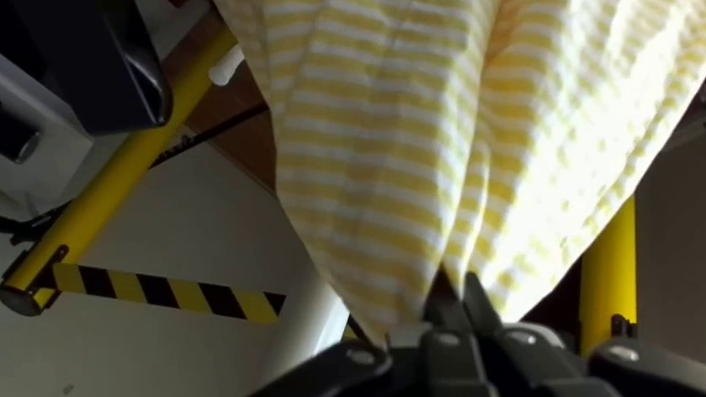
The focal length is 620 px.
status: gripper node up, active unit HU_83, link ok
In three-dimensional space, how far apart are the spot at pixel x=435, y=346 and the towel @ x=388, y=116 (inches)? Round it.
3
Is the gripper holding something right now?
Yes, it is.
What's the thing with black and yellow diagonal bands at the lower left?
It looks like a strip of hazard tape.
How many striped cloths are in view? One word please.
One
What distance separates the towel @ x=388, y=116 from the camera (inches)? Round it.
7
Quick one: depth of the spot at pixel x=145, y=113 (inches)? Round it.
10
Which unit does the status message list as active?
The active unit is HU_83.
